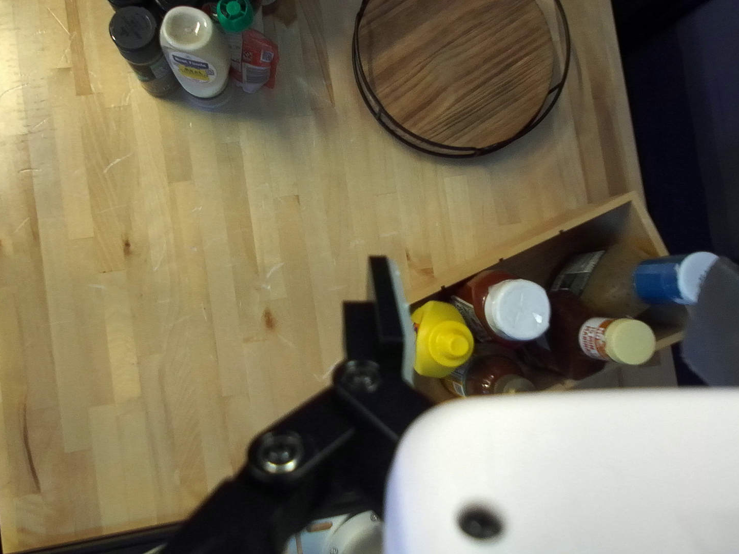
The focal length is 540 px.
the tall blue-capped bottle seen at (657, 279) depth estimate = 447 millimetres.
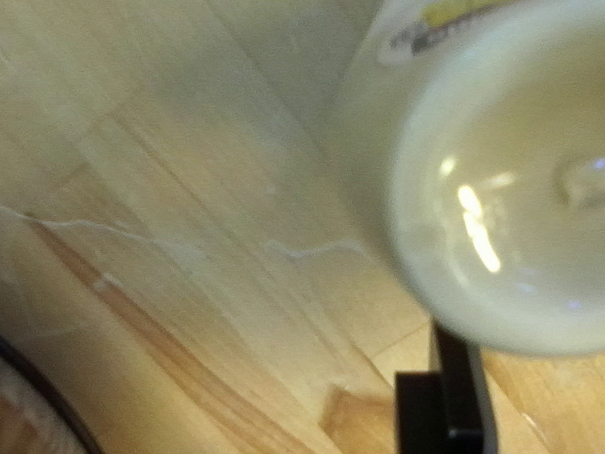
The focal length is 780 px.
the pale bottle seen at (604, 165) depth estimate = 78 millimetres.
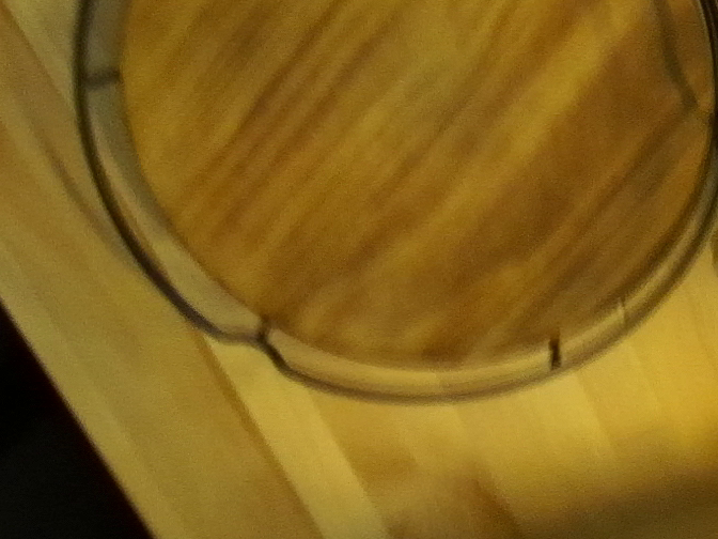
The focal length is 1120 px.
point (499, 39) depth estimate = 418 millimetres.
